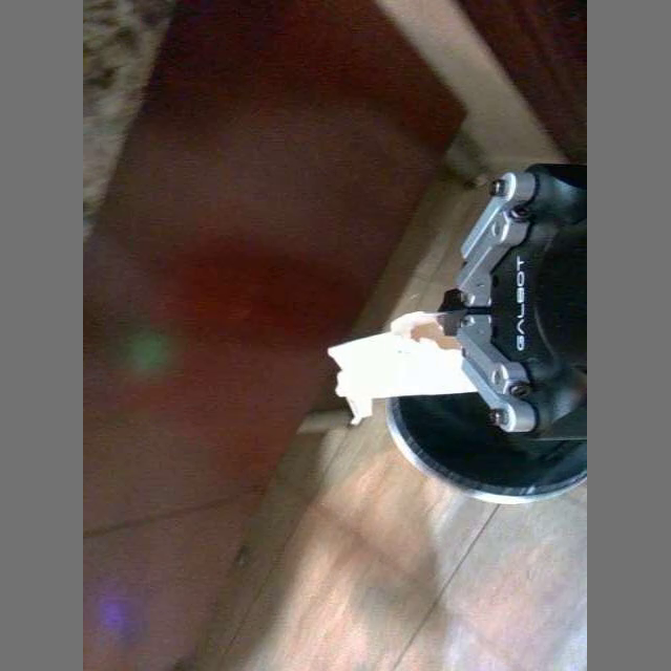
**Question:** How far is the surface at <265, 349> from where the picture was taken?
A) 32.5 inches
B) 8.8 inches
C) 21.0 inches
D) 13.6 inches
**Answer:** C)

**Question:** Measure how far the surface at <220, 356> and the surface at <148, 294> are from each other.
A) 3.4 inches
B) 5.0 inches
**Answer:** B)

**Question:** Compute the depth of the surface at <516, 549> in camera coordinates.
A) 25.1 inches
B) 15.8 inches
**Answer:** A)

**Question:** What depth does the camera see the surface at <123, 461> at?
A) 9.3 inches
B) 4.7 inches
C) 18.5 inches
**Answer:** C)

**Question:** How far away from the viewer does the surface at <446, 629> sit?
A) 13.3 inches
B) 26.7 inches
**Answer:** B)

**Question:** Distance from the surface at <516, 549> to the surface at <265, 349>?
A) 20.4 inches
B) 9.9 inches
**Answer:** A)

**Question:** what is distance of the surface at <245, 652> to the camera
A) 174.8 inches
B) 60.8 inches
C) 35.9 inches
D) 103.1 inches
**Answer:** C)

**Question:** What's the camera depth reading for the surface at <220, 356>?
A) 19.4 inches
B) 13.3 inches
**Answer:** A)

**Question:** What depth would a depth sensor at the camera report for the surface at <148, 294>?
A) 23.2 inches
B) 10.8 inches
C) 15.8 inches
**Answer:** C)

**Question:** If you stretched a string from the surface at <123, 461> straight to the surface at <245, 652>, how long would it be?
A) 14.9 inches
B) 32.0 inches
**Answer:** B)

